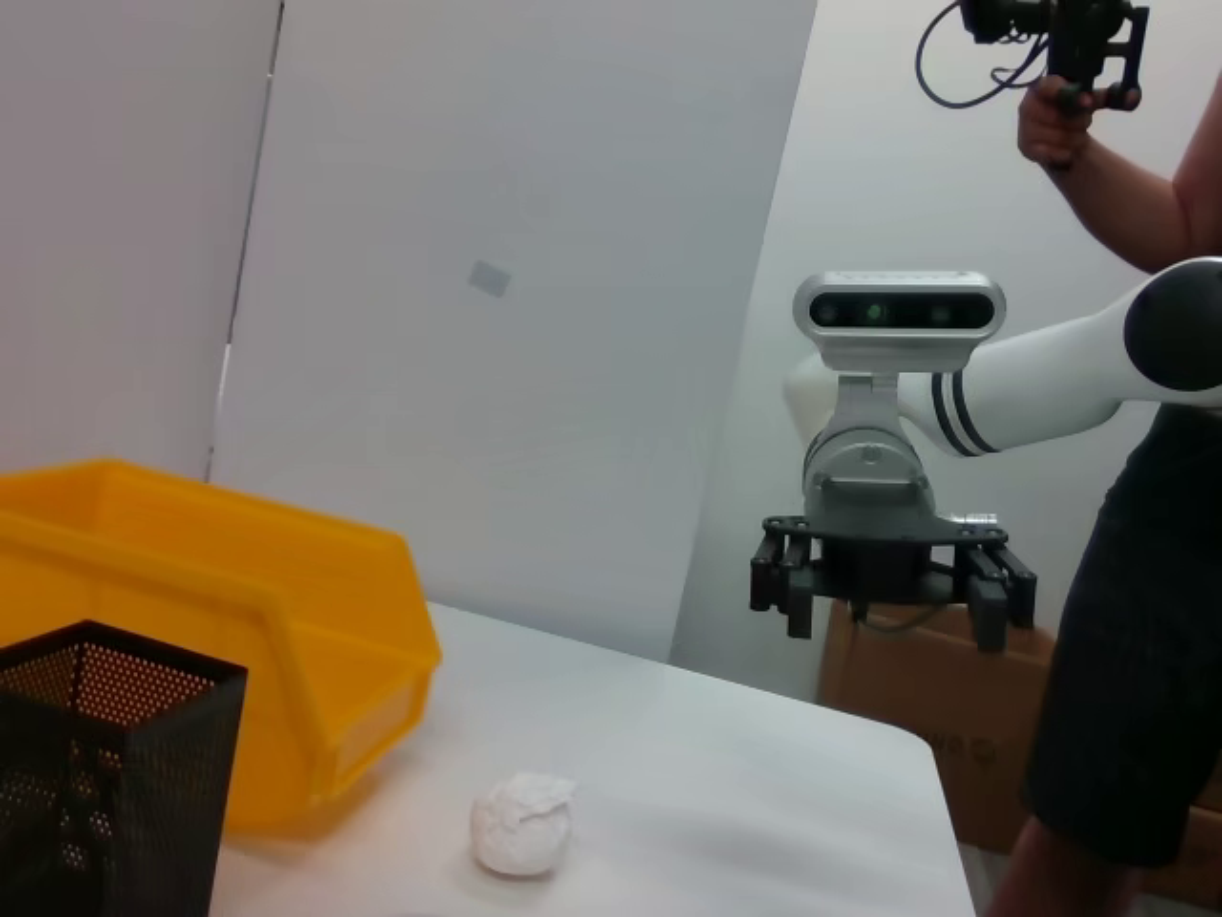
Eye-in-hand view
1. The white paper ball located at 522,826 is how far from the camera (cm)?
52.6 centimetres
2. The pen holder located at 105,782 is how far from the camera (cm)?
36.4 centimetres
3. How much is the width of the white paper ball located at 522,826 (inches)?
1.8 inches
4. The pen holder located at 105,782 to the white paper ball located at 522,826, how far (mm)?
210 millimetres
